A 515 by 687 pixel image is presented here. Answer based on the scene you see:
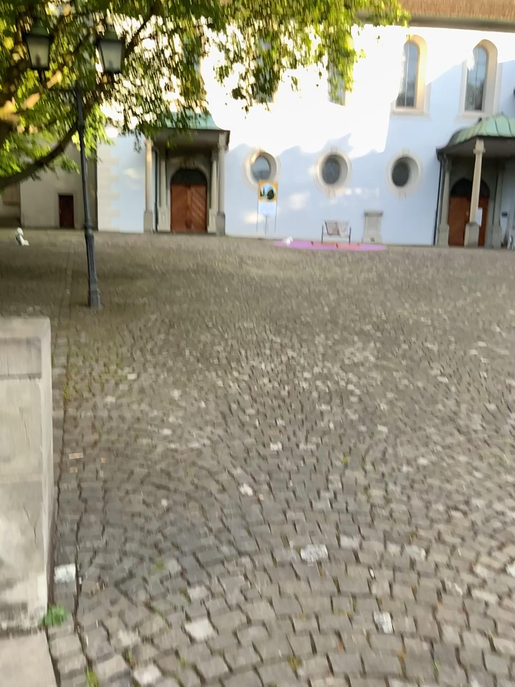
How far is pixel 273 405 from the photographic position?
4055 millimetres

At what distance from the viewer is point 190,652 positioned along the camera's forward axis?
1.70 m

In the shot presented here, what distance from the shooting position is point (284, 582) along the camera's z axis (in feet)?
6.70

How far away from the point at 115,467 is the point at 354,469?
1253 mm

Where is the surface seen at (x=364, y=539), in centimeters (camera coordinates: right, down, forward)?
(44, 83, 234)

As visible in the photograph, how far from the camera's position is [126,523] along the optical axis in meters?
2.41

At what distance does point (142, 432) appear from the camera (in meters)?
3.48

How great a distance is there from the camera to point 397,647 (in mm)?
1737

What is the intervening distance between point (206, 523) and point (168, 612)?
0.58 meters

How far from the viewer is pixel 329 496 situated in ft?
8.92

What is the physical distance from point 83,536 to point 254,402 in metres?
1.97

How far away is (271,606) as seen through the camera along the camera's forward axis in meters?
1.91

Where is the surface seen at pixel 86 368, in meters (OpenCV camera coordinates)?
(-1.42, 0.26, 4.75)

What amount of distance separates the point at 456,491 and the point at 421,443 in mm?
629

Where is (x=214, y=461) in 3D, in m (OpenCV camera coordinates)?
(-0.23, 0.68, 3.08)

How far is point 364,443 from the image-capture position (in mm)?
3404

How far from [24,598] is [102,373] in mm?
3009

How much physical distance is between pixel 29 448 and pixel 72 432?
1.74 m
